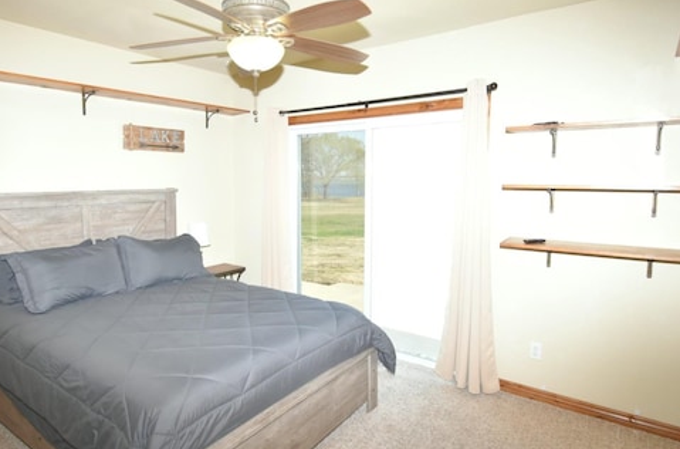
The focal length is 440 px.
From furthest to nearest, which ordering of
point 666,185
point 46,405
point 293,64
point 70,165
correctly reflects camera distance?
point 293,64, point 70,165, point 666,185, point 46,405

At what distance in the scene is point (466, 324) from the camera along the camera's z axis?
3.24m

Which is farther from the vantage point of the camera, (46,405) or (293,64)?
(293,64)

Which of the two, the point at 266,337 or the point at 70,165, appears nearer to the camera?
the point at 266,337

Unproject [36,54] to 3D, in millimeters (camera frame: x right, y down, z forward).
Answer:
(-2169, -1213, 2949)

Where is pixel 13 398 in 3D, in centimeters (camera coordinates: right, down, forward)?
(-176, 94, 221)

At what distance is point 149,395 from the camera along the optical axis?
1649mm

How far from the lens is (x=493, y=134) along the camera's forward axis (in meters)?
3.20

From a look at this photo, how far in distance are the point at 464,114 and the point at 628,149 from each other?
3.18 ft

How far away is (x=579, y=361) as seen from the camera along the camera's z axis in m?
3.03

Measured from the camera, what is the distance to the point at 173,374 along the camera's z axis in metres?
1.79

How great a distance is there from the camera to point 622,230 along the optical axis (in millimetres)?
2861

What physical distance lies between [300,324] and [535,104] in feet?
6.90

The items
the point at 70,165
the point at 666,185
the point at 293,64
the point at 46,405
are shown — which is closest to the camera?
the point at 46,405

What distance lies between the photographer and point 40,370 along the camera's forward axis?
2.01 metres

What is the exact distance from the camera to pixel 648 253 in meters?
2.65

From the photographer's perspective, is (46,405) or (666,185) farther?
(666,185)

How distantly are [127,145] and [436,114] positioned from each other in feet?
8.30

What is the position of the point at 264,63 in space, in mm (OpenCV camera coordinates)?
(-344, -728, 1970)

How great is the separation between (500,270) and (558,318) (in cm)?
46

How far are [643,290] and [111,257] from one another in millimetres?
3421

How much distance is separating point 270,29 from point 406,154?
1.92 meters

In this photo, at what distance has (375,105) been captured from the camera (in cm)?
370
